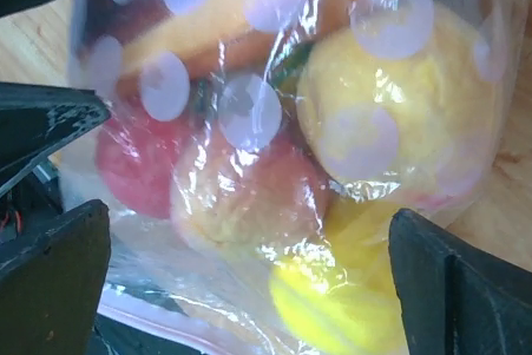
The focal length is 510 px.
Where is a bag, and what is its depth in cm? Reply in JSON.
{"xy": [300, 14], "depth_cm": 16.7}
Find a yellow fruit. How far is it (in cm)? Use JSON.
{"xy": [334, 297], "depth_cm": 19.7}
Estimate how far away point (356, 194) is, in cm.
18.0
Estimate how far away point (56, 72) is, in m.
0.44
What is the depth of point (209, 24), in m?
0.18
